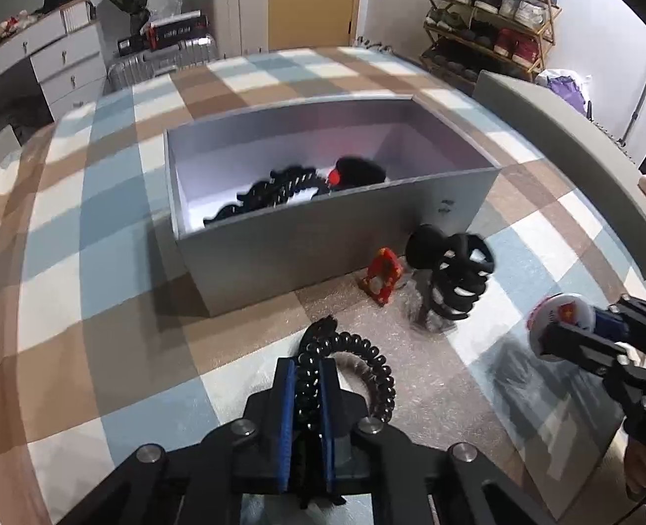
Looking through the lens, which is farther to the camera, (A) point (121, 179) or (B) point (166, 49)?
(B) point (166, 49)

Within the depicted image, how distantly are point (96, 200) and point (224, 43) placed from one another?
142.6cm

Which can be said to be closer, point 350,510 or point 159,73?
point 350,510

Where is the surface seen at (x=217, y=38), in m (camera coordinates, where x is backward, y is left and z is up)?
(-1.113, 0.476, 1.098)

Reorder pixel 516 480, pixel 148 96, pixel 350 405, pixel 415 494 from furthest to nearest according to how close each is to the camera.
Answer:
pixel 148 96, pixel 516 480, pixel 350 405, pixel 415 494

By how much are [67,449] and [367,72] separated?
55.1 centimetres

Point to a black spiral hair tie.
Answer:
(373,361)

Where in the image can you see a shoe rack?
(488, 14)

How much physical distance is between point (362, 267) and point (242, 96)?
0.28 meters

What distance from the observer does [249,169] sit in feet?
0.67

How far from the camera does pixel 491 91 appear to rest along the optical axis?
0.40m

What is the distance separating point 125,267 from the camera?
0.17 meters

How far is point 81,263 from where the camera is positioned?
165mm

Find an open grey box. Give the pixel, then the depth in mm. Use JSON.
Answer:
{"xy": [334, 231], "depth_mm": 141}

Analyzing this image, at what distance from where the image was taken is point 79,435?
0.334 ft

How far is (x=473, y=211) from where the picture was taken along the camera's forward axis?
0.18 metres

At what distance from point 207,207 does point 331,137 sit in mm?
102

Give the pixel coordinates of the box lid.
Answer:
[573, 152]

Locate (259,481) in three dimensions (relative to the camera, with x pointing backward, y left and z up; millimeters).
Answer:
(-60, 15, -53)

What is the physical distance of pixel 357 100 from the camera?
0.634 feet

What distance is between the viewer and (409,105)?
209 millimetres
